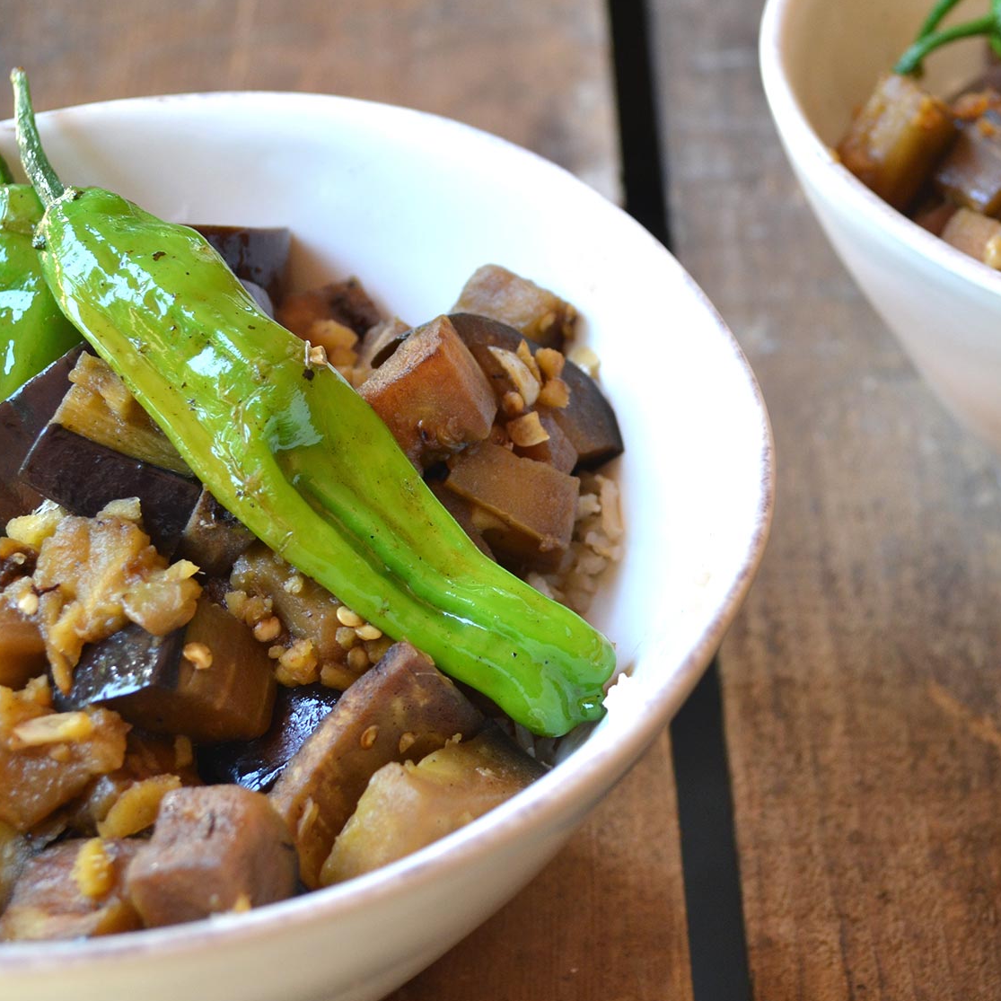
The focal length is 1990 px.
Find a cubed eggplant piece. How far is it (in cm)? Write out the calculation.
Location: (366, 746)
Opposite edges: (291, 827), (438, 671)
Size in pixels = √((438 - 291)² + (827 - 671)²) = 214 px
Physical size ≈ 2.4 cm
Depth = focal length × physical size / size in pixels = 1990 × 2.4 / 214 = 22.3 cm
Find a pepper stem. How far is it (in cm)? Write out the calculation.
Location: (32, 143)
Opposite edges: (13, 69), (50, 202)
Size in pixels = √((50 - 13)² + (202 - 69)²) = 138 px
Physical size ≈ 1.8 cm
Depth = focal length × physical size / size in pixels = 1990 × 1.8 / 138 = 26.0 cm
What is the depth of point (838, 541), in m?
0.311
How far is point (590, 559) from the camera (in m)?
0.254
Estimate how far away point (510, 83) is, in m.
0.375
